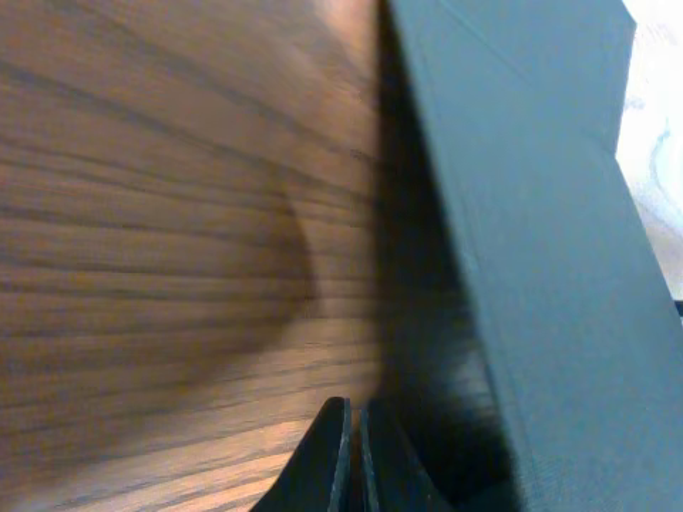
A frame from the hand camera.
Query: How far apart are the spot at (22, 450) and the spot at (680, 40) in real space, point to point?
A. 227 mm B. 442 mm C. 863 mm D. 1684 mm
Result: B.
Query: Tell me if the spot at (528, 279) is beyond 80 mm from the camera.
A. No B. Yes
Result: B.
Query: Are the camera and the spot at (680, 40) separated by more than 780 mm?
A. Yes B. No
Result: B.
Query: Need depth of the spot at (403, 278) from the camera.
A. 288 mm B. 148 mm
Result: B.
Query: For this image, determine the depth of the spot at (22, 450).
A. 439 mm B. 143 mm C. 251 mm D. 82 mm
Result: D.
Query: please estimate depth for the spot at (537, 160)
A. 104 mm B. 161 mm C. 67 mm D. 249 mm
Result: B.
Query: How far is the spot at (572, 33) from where the picture was taken?
A. 311 mm B. 210 mm
Result: B.
Query: What depth would a depth sensor at the camera report for the spot at (364, 393)?
A. 260 mm B. 141 mm
Result: B.
